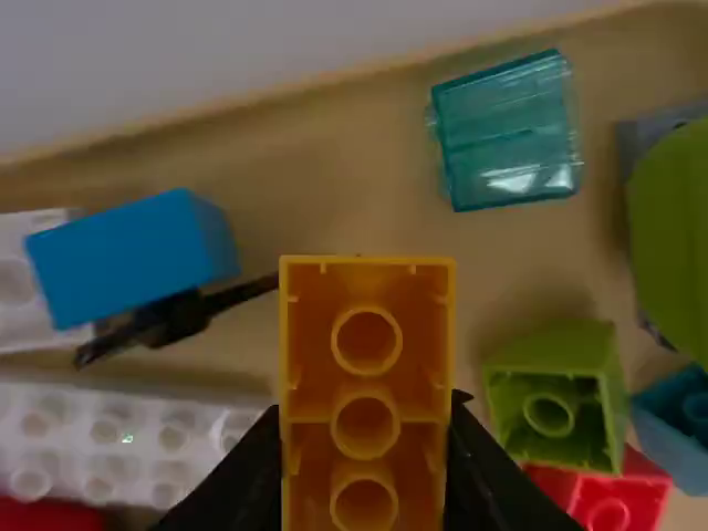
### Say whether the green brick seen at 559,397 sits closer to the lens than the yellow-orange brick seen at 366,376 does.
no

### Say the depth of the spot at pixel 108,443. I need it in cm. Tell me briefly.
Maybe 10.9cm.

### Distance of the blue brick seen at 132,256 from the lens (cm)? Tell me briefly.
9.0cm.

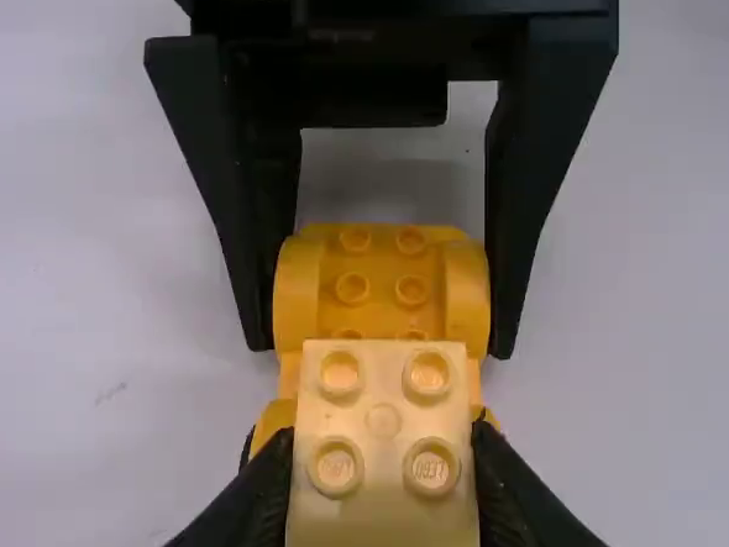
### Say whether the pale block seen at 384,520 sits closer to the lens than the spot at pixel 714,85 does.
yes

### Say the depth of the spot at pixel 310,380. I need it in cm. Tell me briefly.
Maybe 9.3cm.

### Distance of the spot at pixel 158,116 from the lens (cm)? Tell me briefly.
19.4cm.

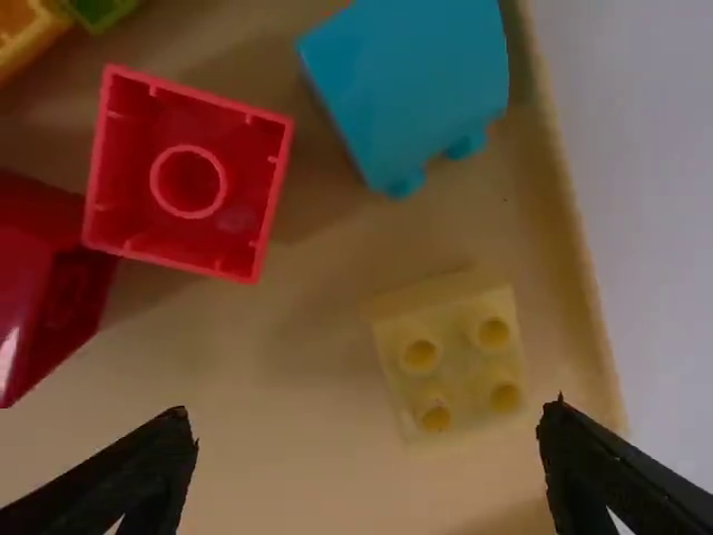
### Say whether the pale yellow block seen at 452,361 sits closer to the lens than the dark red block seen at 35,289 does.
no

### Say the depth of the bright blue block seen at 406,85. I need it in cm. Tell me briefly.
Maybe 7.4cm.

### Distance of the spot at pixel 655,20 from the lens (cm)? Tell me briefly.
10.6cm.

